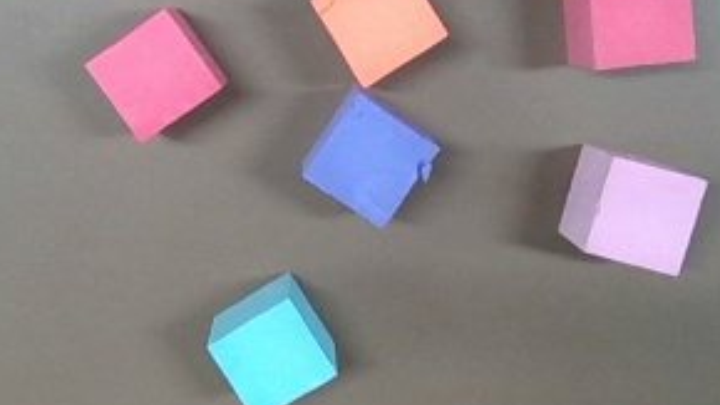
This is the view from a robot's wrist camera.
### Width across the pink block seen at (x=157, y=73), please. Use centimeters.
6.6 cm

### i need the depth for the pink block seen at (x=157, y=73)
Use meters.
0.581 m

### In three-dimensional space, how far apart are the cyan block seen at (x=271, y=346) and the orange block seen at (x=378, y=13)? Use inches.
8.5 in

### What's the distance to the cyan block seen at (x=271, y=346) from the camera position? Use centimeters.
60.0 cm

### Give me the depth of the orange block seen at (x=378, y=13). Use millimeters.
572 mm

